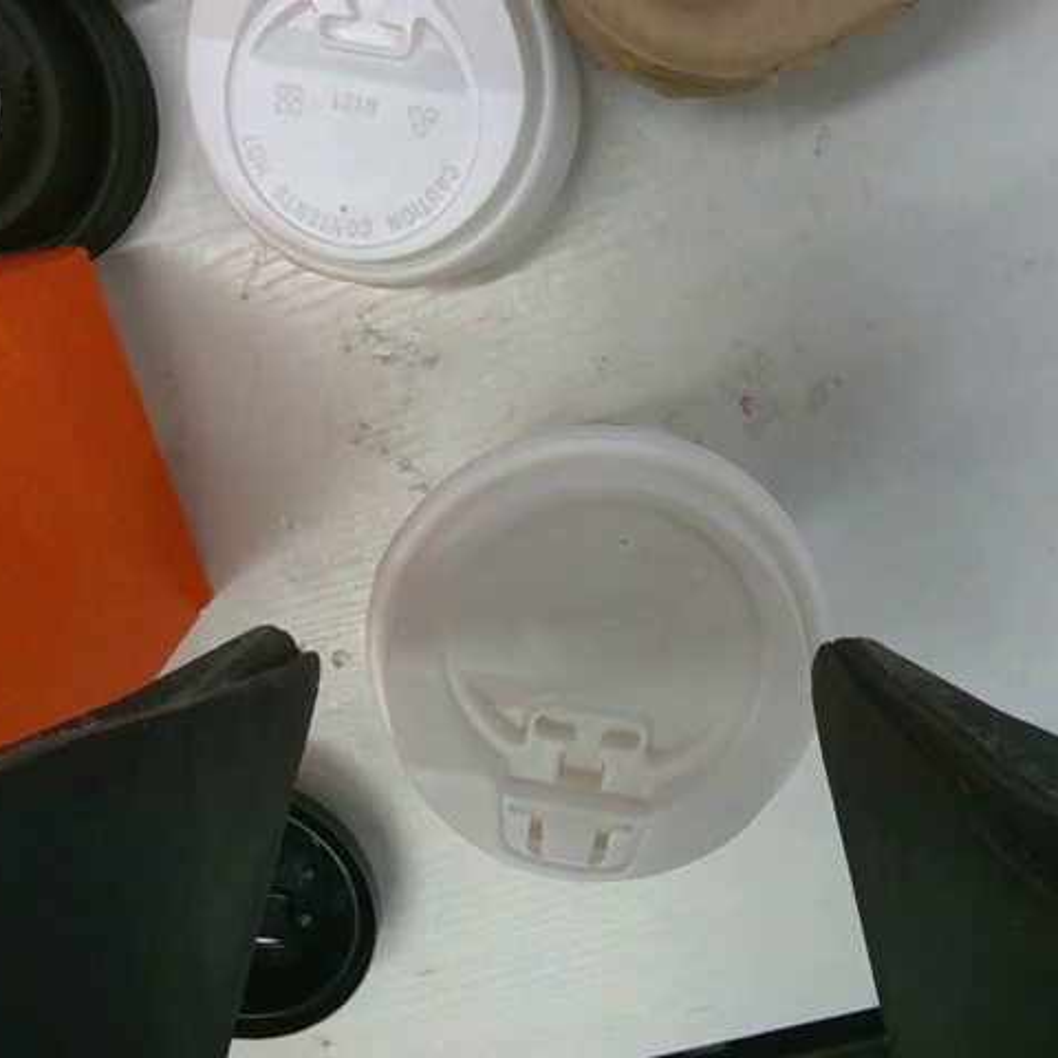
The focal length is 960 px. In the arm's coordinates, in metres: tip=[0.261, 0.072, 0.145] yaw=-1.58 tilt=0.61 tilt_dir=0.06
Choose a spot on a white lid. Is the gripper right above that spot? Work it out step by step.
White lid: pixel (600, 600)
Where the gripper would land: (566, 592)
Error right in the image ≈ 0.006 m
Error up in the image ≈ -0.001 m
Image right, in the arm's axes = (cos(yaw), sin(yaw)) = (cos(-1.58), sin(-1.58)) = (-0.009, -1.000)
Image up, in the arm's axes = (-sin(yaw), cos(yaw)) = (1.000, -0.009)
Move = error right × image right + error up × image up = 0.006 × (-0.009, -1.000) + (-0.001) × (1.000, -0.009) = (-0.001, -0.006) m
New position = tip + move = (0.261, 0.072) + (-0.001, -0.006) = (0.260, 0.066) m
Length of the move = √((-0.001)² + (-0.006)²) = 0.006 m
Lined up (within 0.02 m)? 0.006 < 0.02, so yes
